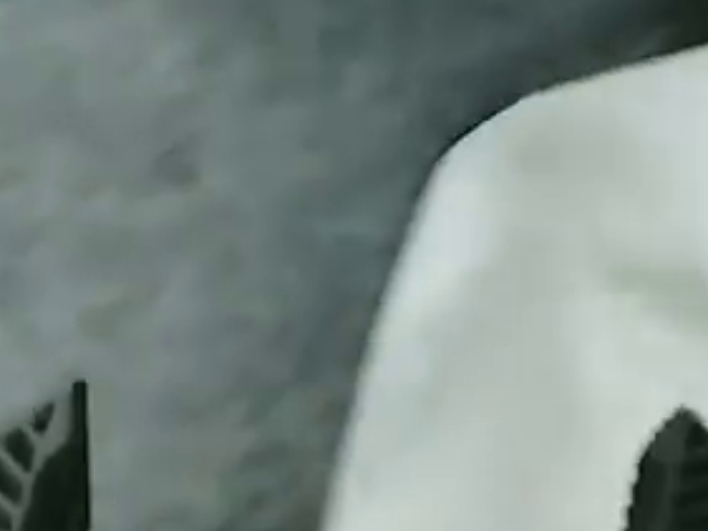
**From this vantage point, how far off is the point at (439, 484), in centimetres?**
23.7 cm

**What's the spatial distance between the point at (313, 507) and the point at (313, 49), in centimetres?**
9.2 cm

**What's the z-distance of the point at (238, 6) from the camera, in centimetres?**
20.3 cm

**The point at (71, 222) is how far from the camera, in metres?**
0.207 m

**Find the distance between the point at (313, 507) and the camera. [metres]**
0.232 m

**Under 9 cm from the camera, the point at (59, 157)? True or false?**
false

